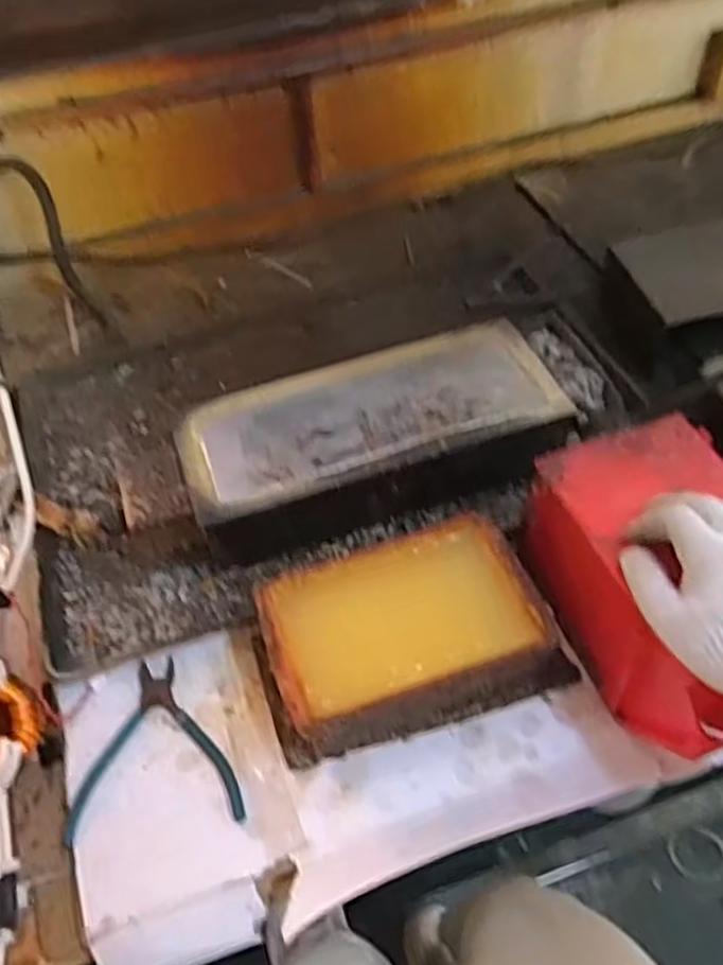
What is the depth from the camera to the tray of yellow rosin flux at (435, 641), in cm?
60.4
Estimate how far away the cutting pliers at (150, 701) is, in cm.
59.4
